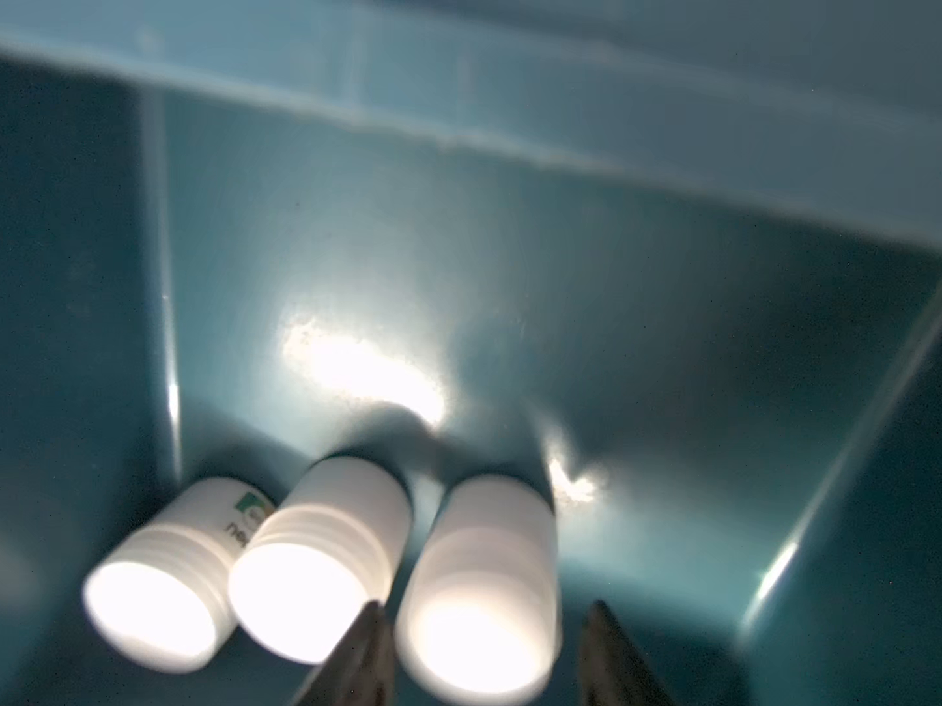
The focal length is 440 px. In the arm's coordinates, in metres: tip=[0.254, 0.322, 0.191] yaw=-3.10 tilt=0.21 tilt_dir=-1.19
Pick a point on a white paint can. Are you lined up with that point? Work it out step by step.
White paint can: at (482, 595)
Spot straight below the gripper: (481, 632)
Error right in the picture ~ 0.000 m
Error up in the picture ~ 0.010 m
Picture right, in the arm's axes = (cos(yaw), sin(yaw)) = (cos(-3.10), sin(-3.10)) = (-0.999, -0.042)
Picture up, in the arm's axes = (-sin(yaw), cos(yaw)) = (0.042, -0.999)
Move = error right * picture right + error up * picture up = 0.000 * (-0.999, -0.042) + 0.010 * (0.042, -0.999) = (0.000, -0.010) m
Goal = tip + move = (0.254, 0.322) + (0.000, -0.010) = (0.254, 0.312) m
Length of the move = sqrt(0.000**2 + (-0.010)**2) = 0.010 m
Lined up (within 0.02 m)? 0.010 < 0.02, so yes
